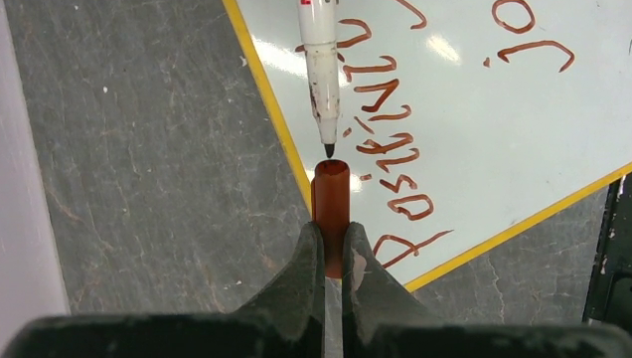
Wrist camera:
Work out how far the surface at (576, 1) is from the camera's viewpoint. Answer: approximately 264 millimetres
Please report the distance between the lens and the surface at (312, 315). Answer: approximately 77 millimetres
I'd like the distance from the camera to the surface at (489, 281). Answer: approximately 411 millimetres
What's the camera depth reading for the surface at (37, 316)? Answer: approximately 688 millimetres
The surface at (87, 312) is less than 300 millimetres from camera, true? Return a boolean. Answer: false
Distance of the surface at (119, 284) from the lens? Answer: approximately 634 millimetres
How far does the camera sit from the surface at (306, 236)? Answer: approximately 127 millimetres
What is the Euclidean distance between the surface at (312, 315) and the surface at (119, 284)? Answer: approximately 637 millimetres
